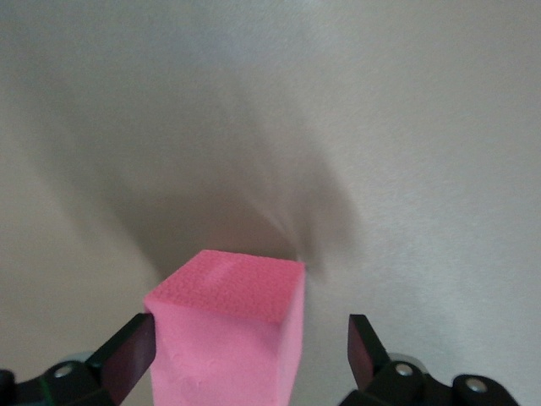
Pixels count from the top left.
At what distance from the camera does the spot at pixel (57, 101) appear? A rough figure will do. Roughly 18 centimeters
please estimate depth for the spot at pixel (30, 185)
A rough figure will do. Roughly 19 centimeters
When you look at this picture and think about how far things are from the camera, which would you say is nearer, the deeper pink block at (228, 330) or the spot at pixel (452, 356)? The deeper pink block at (228, 330)
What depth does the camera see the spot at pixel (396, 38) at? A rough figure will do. Roughly 16 centimeters
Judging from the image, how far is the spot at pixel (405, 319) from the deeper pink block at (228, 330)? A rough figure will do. Roughly 11 centimeters
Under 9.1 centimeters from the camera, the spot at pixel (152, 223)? Nope
